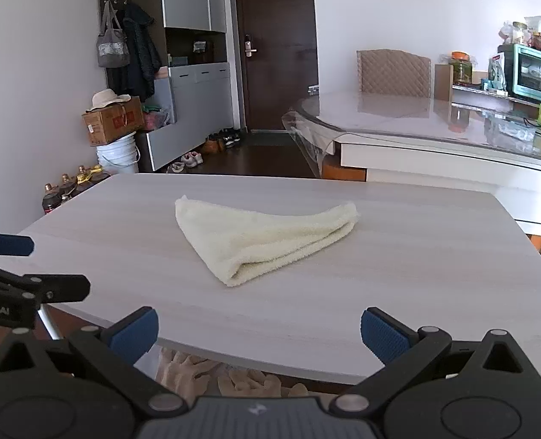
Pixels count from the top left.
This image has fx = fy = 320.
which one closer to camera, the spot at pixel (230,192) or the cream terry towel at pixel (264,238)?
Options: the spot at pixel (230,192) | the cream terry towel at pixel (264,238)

the cream terry towel at pixel (264,238)

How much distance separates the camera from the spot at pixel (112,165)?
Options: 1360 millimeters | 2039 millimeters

2039 millimeters

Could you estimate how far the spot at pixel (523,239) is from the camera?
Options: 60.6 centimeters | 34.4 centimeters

34.4 centimeters

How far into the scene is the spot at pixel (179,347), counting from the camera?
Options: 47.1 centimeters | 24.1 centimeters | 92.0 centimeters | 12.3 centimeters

24.1 centimeters

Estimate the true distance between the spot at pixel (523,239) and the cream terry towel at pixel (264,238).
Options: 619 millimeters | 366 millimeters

366 millimeters

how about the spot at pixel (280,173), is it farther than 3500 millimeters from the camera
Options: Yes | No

No

